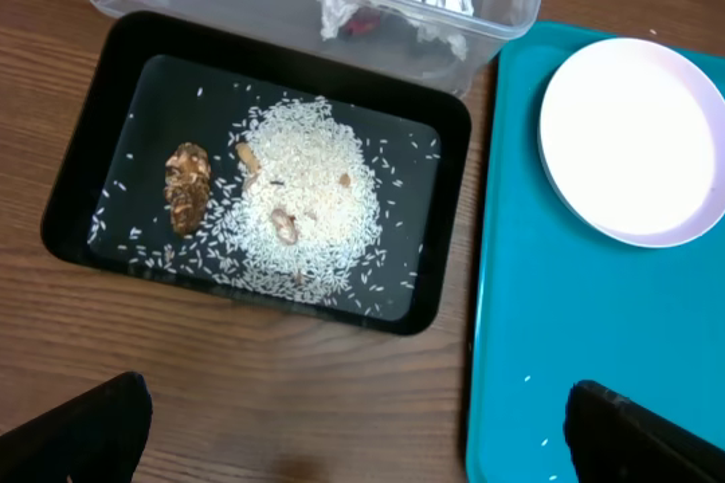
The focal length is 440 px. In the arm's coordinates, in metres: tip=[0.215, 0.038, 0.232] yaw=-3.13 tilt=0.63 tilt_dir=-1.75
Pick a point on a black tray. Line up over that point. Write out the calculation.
Black tray: pixel (77, 201)
Where the gripper would land: (314, 338)
Error right in the picture: about -0.169 m
Error up in the picture: about 0.095 m
Picture right, in the arm's axes = (cos(yaw), sin(yaw)) = (cos(-3.13), sin(-3.13)) = (-1.000, -0.012)
Picture up, in the arm's axes = (-sin(yaw), cos(yaw)) = (0.012, -1.000)
Move = error right * picture right + error up * picture up = -0.169 * (-1.000, -0.012) + 0.095 * (0.012, -1.000) = (0.170, -0.093) m
Target = tip + move = (0.215, 0.038) + (0.170, -0.093) = (0.385, -0.055) m
Distance to move = sqrt(0.170^2 + (-0.093)^2) = 0.194 m
Already lined up (within 0.02 m)? 0.194 >= 0.02, so no
